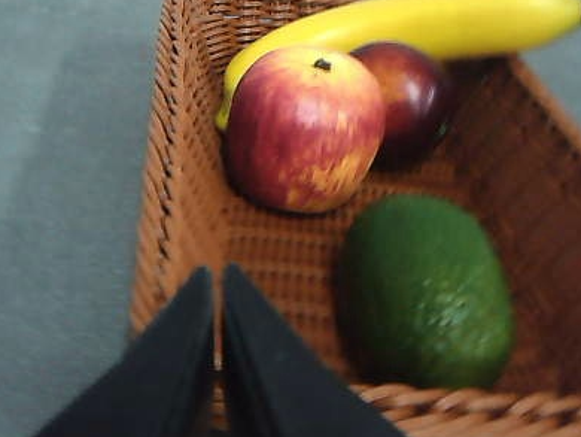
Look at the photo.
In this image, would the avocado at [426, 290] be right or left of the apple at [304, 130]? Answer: right
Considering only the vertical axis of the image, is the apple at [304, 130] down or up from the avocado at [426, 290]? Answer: up
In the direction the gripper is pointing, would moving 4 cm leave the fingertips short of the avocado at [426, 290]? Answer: Yes
